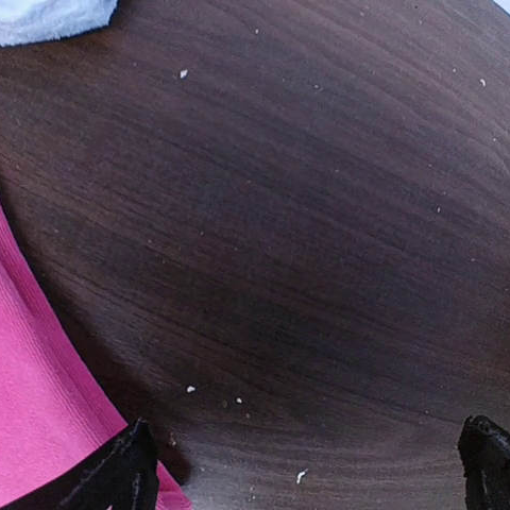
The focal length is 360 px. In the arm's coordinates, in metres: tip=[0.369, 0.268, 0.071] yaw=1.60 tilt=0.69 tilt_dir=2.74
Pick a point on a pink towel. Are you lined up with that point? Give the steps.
Pink towel: pixel (36, 413)
Going straight down, the gripper lands at: (264, 404)
Offset right in the picture ~ -0.093 m
Offset up in the picture ~ -0.002 m
Picture right, in the arm's axes = (cos(yaw), sin(yaw)) = (cos(1.60), sin(1.60)) = (-0.029, 1.000)
Picture up, in the arm's axes = (-sin(yaw), cos(yaw)) = (-1.000, -0.029)
Move = offset right * picture right + offset up * picture up = -0.093 * (-0.029, 1.000) + (-0.002) * (-1.000, -0.029) = (0.005, -0.093) m
New position = tip + move = (0.369, 0.268) + (0.005, -0.093) = (0.374, 0.175) m
Distance to move = sqrt(0.005**2 + (-0.093)**2) = 0.093 m
Lined up (within 0.02 m)? 0.093 >= 0.02, so no
